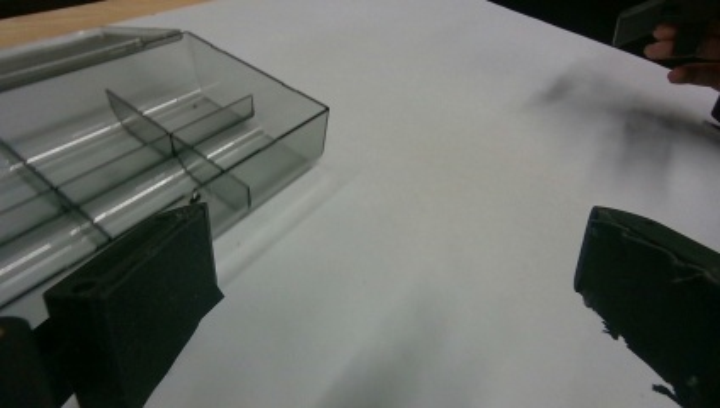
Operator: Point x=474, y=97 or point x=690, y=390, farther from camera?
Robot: point x=474, y=97
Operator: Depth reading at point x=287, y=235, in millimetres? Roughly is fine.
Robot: 198
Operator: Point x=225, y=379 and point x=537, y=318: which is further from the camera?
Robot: point x=537, y=318
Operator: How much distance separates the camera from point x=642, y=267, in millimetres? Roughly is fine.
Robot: 68
